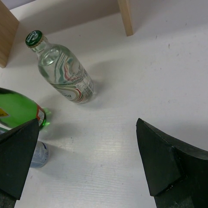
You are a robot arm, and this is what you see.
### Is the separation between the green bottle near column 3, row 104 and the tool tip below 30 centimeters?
Yes

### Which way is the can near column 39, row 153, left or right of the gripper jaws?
Easy: left.

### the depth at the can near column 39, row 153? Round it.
Close to 31 centimeters.

